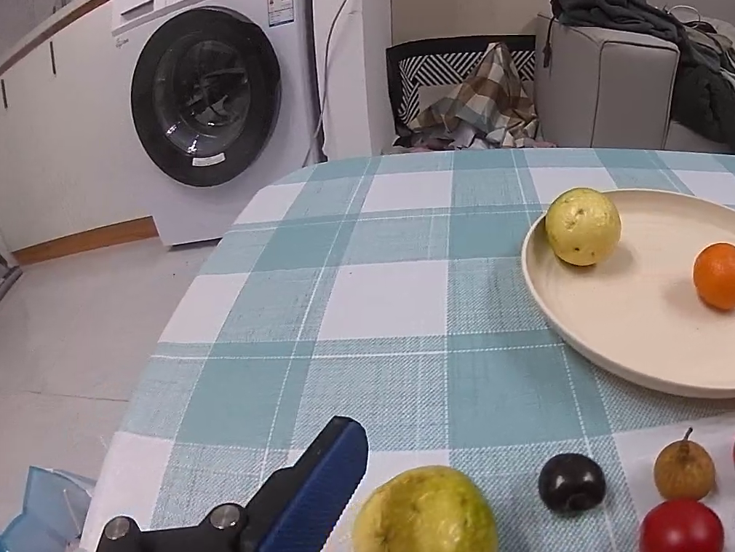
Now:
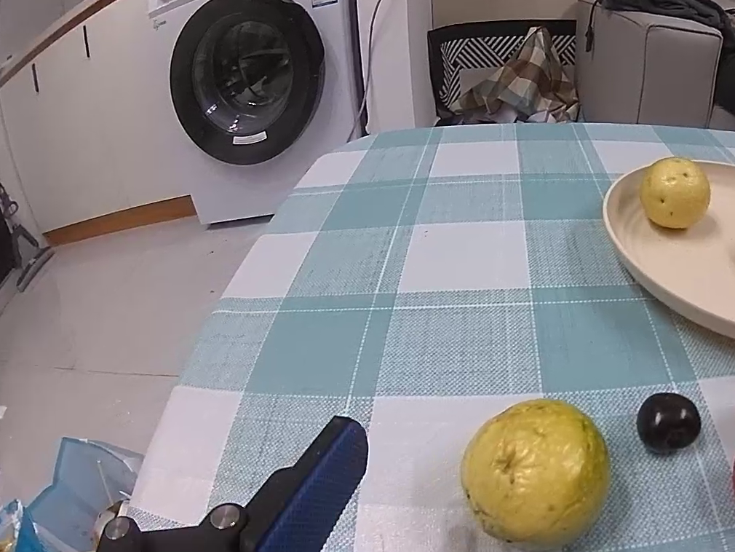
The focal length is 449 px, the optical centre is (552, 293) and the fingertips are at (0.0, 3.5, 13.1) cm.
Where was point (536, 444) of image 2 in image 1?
[411, 519]
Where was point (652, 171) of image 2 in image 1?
[553, 208]
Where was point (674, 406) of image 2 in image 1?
[577, 469]
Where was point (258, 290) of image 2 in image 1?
[191, 335]
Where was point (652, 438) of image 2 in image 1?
[553, 502]
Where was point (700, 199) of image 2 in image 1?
[607, 237]
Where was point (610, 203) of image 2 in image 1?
[529, 240]
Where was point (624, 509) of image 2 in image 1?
out of view
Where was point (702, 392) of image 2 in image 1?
[616, 447]
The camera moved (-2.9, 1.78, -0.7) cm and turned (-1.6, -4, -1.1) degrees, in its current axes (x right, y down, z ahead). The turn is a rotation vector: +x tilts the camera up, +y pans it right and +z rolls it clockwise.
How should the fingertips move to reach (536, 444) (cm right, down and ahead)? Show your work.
Same point in image 1: (411, 519)
Lens distortion: too large to triangulate
Depth ≈ 12.4 cm
Right of the camera = (x - centre x) × depth / focal length = (536 - 552) × 12.4 / 449 = -0.4 cm
Down from the camera = (y - centre y) × depth / focal length = (444 - 293) × 12.4 / 449 = 4.2 cm
From the fingertips = (right, down, depth) - fingertips = (-0.4, 4.2, 12.4) - (0.0, 3.5, 13.1) = (-0.4, 0.7, -0.7) cm
Would closing now pinch that exact spot? yes
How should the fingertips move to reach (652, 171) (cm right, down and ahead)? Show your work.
Same point in image 1: (553, 208)
Lens distortion: too large to triangulate
Depth ≈ 28.0 cm
Right of the camera ≈ 6.5 cm
Down from the camera ≈ -7.9 cm
From the fingertips = (right, down, depth) - fingertips = (6.5, -7.9, 28.0) - (0.0, 3.5, 13.1) = (6.5, -11.4, 14.9) cm
Would closing now pinch that exact spot? no
